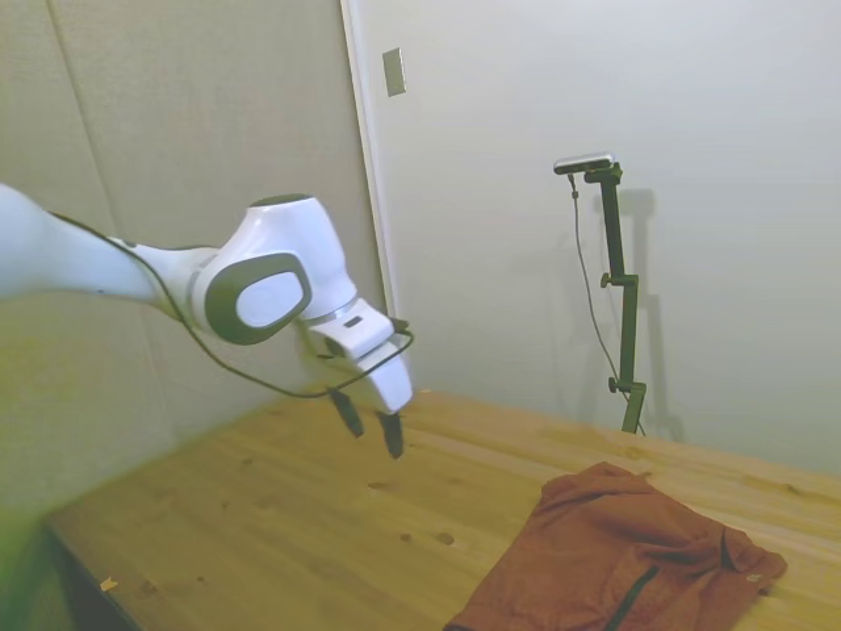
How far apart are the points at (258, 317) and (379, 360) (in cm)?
13.7
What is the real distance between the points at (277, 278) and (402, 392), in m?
0.188
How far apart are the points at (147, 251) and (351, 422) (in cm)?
33.6
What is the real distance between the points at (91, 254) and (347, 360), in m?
0.274
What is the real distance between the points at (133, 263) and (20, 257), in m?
0.150
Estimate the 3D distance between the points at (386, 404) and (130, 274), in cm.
30.1
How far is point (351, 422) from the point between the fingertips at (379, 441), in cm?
4.7
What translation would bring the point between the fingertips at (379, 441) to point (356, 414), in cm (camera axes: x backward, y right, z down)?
-1.9, -3.3, -3.2
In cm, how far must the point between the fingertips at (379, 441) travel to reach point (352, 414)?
5.2
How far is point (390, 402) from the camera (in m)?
0.585
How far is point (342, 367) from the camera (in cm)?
63.9
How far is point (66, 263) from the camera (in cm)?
48.4
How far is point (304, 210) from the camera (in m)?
0.548
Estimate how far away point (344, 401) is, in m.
0.716
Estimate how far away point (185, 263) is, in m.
0.568
